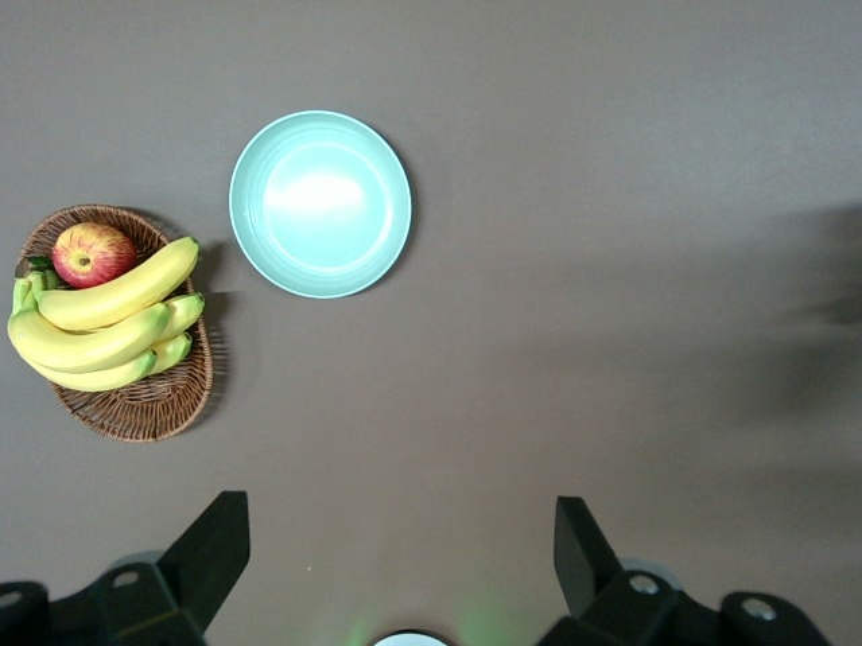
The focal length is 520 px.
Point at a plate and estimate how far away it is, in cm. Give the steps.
Location: (321, 207)
Opposite edges: (320, 111), (320, 298)
Apparent span = 298 - 111 = 187 px
True span ≈ 19.8 cm
Depth = focal length * true span / apparent span = 520 * 19.8 / 187 = 55.1 cm
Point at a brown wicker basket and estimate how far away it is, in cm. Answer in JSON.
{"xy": [154, 409], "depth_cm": 63.5}
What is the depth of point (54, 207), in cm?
59.7
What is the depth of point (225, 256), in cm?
60.2
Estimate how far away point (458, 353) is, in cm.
61.5
